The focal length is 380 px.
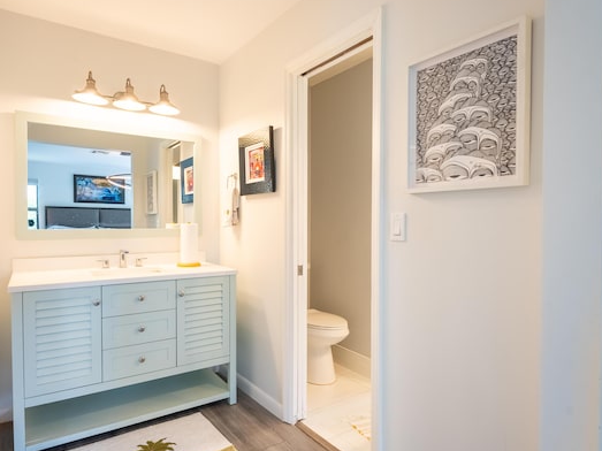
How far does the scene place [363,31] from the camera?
1.77 metres

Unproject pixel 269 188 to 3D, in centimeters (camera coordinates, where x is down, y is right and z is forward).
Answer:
(-23, -20, 234)

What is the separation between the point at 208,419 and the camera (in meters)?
2.26

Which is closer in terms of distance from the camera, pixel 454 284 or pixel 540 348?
pixel 540 348

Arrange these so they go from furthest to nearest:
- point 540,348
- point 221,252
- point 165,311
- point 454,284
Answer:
point 221,252 → point 165,311 → point 454,284 → point 540,348

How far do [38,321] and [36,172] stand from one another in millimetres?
988

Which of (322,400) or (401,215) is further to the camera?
(322,400)

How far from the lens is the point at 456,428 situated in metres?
1.41

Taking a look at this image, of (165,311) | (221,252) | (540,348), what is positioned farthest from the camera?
(221,252)

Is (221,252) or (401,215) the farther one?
(221,252)

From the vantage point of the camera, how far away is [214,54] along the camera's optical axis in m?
2.81

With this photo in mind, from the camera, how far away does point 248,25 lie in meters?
2.42

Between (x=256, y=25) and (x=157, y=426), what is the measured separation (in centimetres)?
253

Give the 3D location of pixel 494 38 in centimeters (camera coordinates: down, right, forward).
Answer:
(-61, 62, 128)

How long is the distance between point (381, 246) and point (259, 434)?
132cm

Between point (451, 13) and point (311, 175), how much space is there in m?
2.20

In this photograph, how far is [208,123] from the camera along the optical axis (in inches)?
115

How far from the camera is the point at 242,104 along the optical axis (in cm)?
268

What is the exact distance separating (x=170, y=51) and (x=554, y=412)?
9.63 feet

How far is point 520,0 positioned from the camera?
1.22m

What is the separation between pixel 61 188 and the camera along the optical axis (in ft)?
7.69

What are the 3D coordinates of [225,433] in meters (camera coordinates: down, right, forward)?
(1.18, -0.44, 2.12)

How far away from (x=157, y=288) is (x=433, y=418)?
5.10ft
